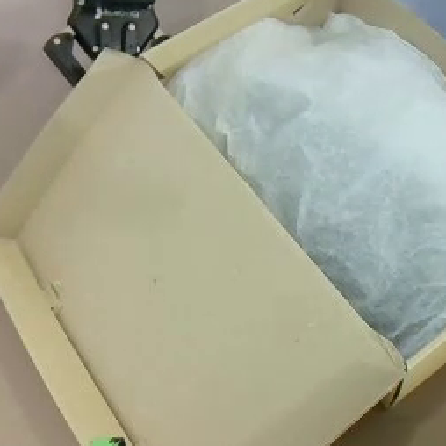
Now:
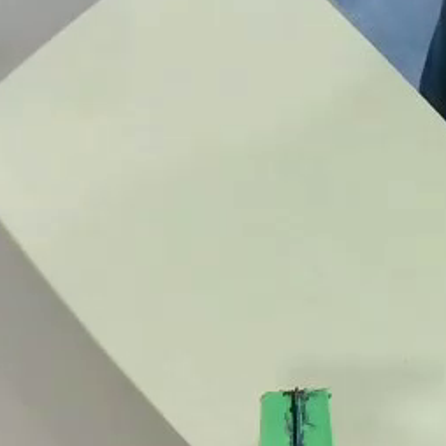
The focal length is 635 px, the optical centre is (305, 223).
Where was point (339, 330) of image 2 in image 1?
[423, 173]
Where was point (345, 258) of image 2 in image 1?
[421, 132]
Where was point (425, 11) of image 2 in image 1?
out of view
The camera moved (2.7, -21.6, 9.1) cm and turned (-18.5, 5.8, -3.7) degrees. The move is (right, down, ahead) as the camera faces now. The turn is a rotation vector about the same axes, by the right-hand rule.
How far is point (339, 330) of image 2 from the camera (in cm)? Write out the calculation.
In image 1: (423, 173)
Lens distortion: small
Corrected for the turn = (423, 173) rotated by (18.5, -5.8, 3.7) degrees = (374, -38)
Disparity in y = -38 - 330 = -368 px
Pixels from centre = -38 - 223 = -261 px
Depth = (focal length * move down - pixels from centre * move ahead) / disparity = (635 * (-21.6) - (-261) * 9.1) / (-368) = (-13716 - (-2375.1)) / (-368) = -11340.9 / (-368) = 30.8 cm
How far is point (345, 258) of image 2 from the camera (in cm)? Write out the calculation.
In image 1: (421, 132)
Lens distortion: small
Corrected for the turn = (421, 132) rotated by (18.5, -5.8, 3.7) degrees = (377, -86)
Disparity in y = -86 - 258 = -344 px
Pixels from centre = -86 - 223 = -309 px
Depth = (focal length * move down - pixels from centre * move ahead) / disparity = (635 * (-21.6) - (-309) * 9.1) / (-344) = (-13716 - (-2811.9)) / (-344) = -10904.1 / (-344) = 31.7 cm
